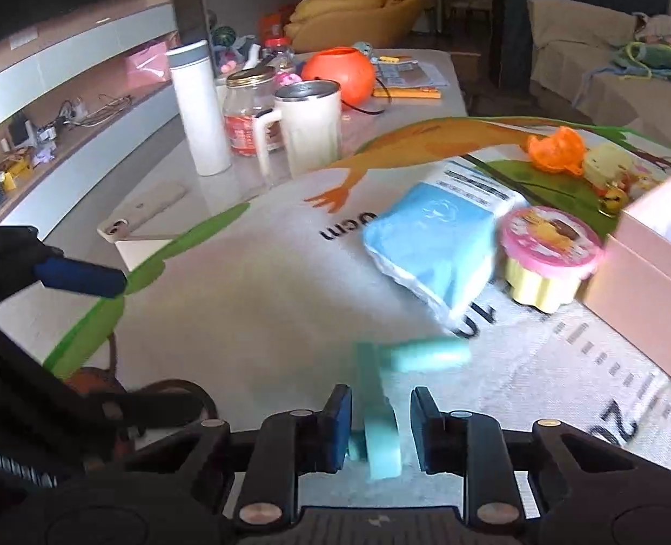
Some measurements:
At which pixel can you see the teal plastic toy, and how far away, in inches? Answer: (380, 421), 4.8 inches
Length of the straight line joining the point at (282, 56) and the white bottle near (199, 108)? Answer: 18.9 inches
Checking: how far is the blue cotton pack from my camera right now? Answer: 8.0 inches
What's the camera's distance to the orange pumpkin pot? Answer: 28.1 inches
